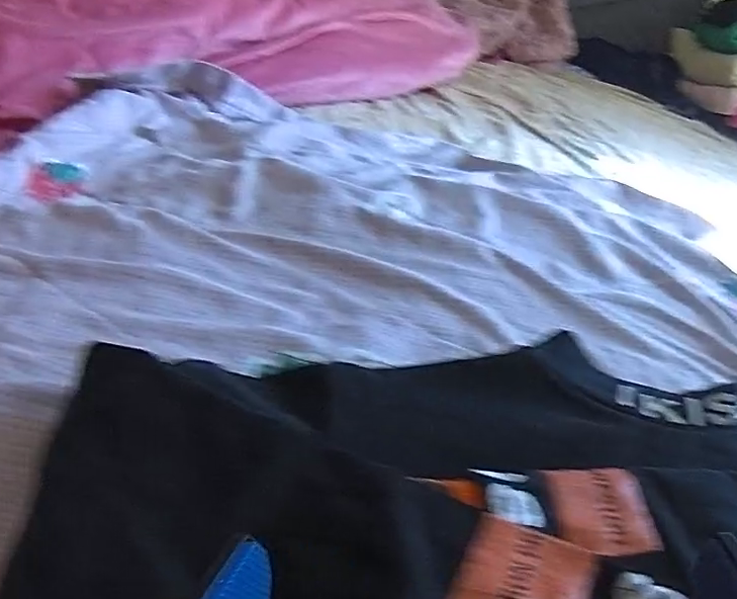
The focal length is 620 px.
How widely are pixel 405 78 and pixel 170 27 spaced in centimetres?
38.6

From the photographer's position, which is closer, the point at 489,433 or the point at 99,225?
the point at 489,433

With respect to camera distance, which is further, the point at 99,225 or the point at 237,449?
the point at 99,225

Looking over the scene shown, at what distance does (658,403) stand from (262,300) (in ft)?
0.716

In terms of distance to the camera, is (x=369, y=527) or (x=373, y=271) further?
(x=373, y=271)

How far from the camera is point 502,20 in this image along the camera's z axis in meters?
1.477

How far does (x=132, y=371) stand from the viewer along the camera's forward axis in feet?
0.756

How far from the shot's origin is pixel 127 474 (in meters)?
0.205

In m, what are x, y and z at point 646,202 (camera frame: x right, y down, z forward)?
(0.281, -0.106, 0.593)

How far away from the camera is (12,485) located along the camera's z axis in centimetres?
20.3

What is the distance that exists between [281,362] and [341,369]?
3.3cm

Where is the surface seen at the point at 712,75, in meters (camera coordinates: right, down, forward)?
(0.979, -0.706, 1.572)

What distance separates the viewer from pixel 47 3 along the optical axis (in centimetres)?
59.2

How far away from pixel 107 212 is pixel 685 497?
38.0 cm

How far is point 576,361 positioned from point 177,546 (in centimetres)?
21.1

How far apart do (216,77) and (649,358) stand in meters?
0.509

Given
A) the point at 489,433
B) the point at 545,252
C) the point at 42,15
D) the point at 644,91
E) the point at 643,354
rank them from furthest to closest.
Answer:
the point at 644,91, the point at 42,15, the point at 545,252, the point at 643,354, the point at 489,433

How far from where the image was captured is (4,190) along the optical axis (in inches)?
16.44

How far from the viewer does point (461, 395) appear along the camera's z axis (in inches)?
10.78

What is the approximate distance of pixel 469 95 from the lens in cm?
103.3

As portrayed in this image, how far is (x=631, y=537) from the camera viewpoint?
21.8 centimetres

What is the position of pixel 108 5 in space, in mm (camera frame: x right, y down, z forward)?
(-309, -342, 621)

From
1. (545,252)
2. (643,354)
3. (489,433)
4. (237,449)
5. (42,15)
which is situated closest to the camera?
(237,449)
